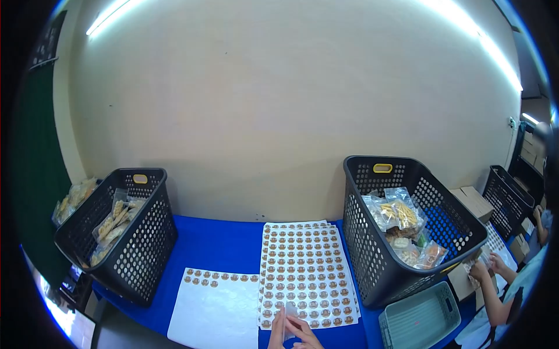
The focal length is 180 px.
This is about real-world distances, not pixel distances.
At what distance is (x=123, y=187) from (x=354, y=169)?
1123 millimetres

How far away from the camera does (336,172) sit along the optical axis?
29.30 inches

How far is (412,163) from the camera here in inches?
25.92

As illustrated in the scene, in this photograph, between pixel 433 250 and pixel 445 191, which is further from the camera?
pixel 445 191

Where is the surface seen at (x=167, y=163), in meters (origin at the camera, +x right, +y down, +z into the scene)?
(-0.549, -0.025, 0.713)

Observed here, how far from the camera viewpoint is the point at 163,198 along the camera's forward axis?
0.582 m

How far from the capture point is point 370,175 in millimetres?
713

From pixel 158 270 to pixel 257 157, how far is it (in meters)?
0.634

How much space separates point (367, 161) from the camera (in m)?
0.689

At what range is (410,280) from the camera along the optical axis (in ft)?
0.873

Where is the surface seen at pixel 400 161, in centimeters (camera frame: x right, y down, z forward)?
(52.6, -3.2, 68.1)

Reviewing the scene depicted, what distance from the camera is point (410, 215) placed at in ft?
1.972

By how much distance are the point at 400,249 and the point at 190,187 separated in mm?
930

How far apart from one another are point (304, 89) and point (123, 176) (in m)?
0.959

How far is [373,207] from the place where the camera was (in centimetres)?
67.2

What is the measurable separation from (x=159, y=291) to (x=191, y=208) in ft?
1.535

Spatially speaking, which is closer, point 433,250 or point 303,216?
point 433,250

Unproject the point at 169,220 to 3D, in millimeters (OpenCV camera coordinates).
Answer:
(-491, 223, 630)

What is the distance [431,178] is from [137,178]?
4.363 feet

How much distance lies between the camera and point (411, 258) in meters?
0.470

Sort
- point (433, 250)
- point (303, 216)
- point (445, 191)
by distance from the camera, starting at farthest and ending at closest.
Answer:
point (303, 216) → point (445, 191) → point (433, 250)

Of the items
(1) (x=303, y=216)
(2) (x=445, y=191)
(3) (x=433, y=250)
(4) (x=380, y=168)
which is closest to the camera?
(3) (x=433, y=250)
